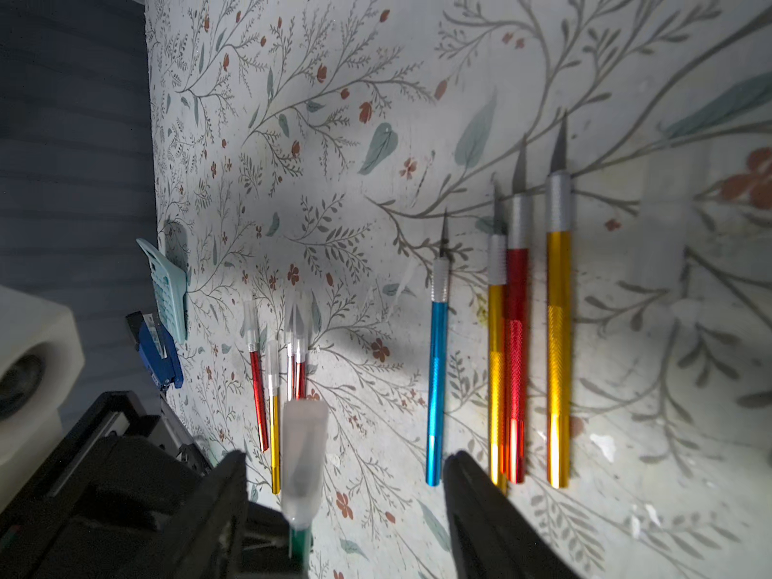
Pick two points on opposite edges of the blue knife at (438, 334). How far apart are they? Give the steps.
Real size: about 12.2 cm
Edges: (435, 486), (441, 236)
Size in pixels = sqrt((441 - 435)^2 + (486 - 236)^2) = 250 px
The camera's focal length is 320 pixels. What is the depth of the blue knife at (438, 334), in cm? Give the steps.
Distance = focal length * real size / size in pixels = 320 * 12.2 / 250 = 15.6 cm
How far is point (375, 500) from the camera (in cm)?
21.4
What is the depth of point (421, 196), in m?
0.17
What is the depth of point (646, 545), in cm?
11.4
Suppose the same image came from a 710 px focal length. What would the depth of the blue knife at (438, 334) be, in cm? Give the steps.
Distance = focal length * real size / size in pixels = 710 * 12.2 / 250 = 34.6 cm
